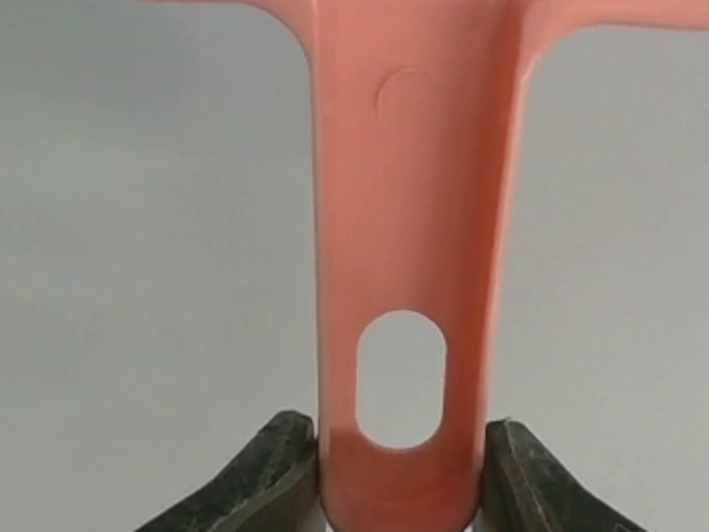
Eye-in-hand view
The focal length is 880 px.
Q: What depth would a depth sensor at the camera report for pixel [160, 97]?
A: about 293mm
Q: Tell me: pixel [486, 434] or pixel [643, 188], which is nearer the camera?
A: pixel [486, 434]
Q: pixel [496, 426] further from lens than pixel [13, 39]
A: no
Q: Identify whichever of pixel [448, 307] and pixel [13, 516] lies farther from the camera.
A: pixel [13, 516]
